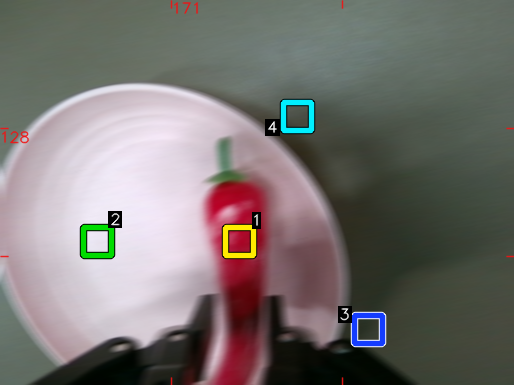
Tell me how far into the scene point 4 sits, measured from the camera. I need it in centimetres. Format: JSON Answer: {"result_cm": 15.4}
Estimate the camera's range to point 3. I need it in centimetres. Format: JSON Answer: {"result_cm": 17.7}
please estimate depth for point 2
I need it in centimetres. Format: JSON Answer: {"result_cm": 18.9}
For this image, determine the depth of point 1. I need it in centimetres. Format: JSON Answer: {"result_cm": 13.4}
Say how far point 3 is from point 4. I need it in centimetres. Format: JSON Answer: {"result_cm": 12.5}
